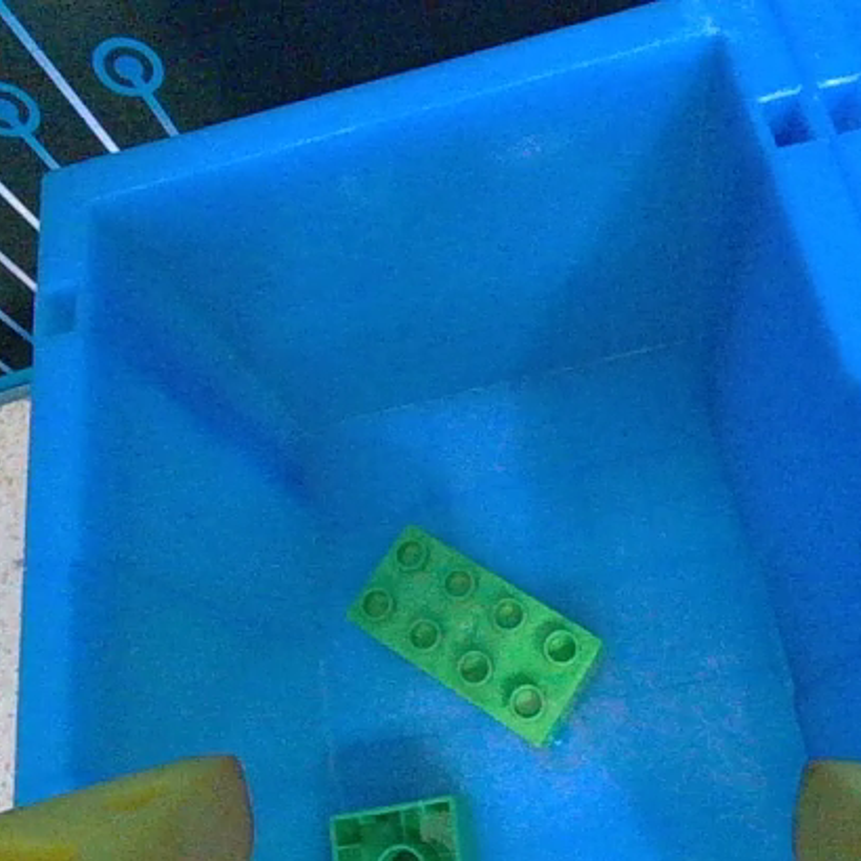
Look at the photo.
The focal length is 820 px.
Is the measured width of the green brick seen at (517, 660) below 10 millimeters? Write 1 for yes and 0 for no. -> 0
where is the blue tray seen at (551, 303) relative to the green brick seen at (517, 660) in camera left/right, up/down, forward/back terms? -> 9 millimeters right, then 95 millimeters up, then 14 millimeters forward
